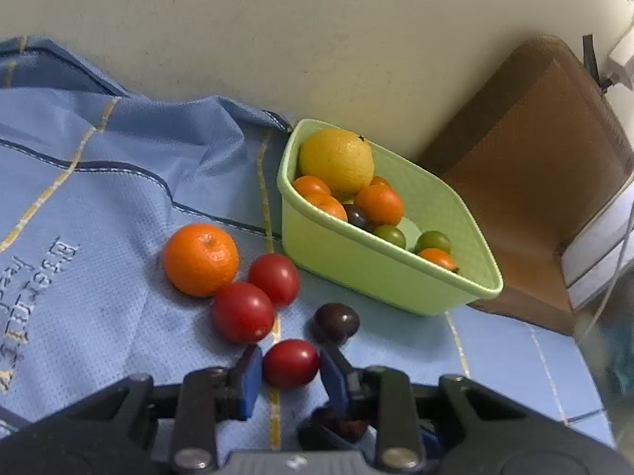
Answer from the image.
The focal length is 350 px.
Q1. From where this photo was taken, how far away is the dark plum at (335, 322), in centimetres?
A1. 18.5 centimetres

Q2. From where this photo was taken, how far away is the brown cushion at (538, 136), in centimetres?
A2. 29.2 centimetres

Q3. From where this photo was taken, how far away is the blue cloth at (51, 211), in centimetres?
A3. 16.3 centimetres

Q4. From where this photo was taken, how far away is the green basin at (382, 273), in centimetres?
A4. 20.7 centimetres

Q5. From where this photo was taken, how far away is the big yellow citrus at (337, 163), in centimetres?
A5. 26.0 centimetres

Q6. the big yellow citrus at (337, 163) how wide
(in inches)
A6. 2.5 inches

